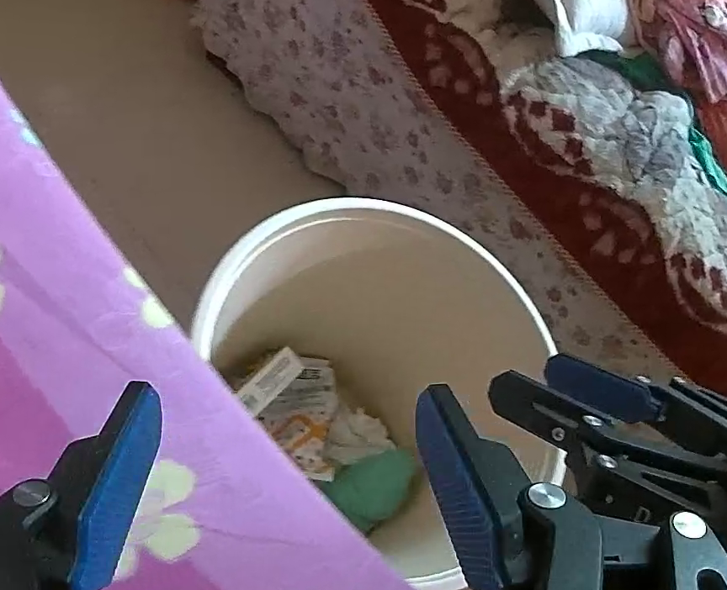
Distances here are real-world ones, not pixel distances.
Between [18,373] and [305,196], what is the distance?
722 millimetres

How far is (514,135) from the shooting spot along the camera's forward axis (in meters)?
0.539

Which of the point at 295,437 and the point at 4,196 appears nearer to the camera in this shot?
the point at 4,196

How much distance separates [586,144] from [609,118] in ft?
0.197

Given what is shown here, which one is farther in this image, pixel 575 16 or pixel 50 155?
pixel 50 155

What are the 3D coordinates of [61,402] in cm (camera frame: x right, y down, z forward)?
(-9.5, 3.6, 14.3)

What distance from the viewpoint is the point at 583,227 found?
53.8 cm

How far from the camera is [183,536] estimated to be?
0.462ft

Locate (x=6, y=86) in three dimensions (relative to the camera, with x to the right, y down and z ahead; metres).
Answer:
(-0.616, -0.368, 0.697)

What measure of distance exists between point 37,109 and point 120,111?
0.149m

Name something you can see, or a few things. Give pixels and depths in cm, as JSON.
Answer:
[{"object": "bin", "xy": [261, 243], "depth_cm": 31.3}, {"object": "green cloth", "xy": [370, 482], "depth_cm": 44.4}]

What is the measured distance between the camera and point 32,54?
751 millimetres

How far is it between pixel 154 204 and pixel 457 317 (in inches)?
20.03

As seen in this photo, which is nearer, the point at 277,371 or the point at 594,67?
the point at 277,371

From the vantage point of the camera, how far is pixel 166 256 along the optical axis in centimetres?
68.7

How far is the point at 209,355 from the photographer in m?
0.262

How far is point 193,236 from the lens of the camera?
28.37 inches

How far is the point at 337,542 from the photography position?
16.2 cm
